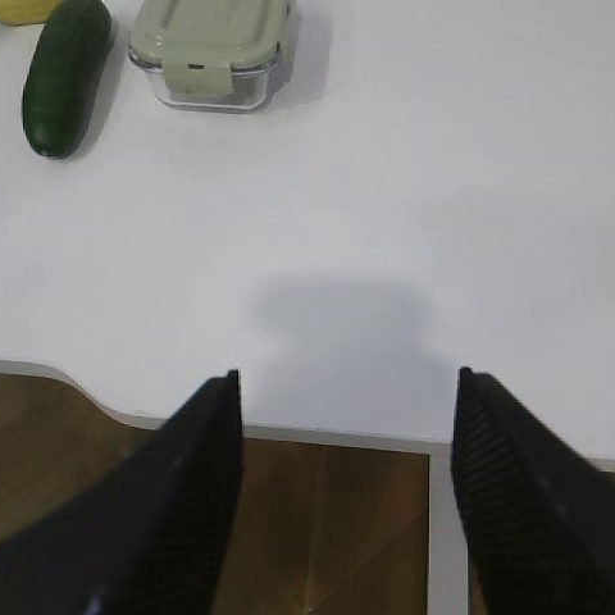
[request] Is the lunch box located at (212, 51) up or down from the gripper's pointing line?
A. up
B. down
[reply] A
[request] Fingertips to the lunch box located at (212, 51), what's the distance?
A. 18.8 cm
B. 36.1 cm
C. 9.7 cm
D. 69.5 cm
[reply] B
